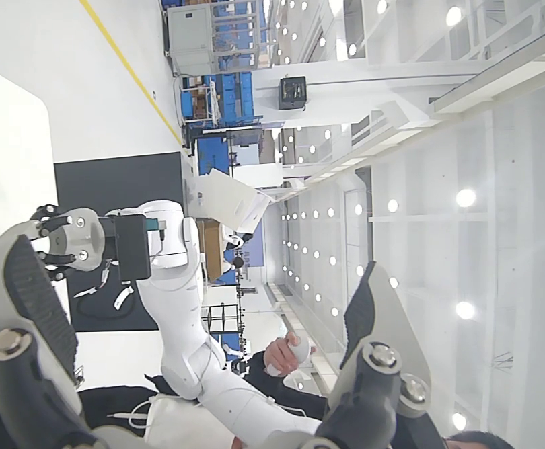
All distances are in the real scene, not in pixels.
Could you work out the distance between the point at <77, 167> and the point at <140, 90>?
3.12 meters
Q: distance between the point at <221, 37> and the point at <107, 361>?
5.65 meters
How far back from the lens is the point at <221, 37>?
5.80 meters
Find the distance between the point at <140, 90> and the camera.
3.86 meters
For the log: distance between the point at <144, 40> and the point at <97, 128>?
2.37 meters
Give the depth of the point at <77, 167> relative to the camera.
1.21 meters
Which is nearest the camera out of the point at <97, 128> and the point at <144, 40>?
the point at <97, 128>
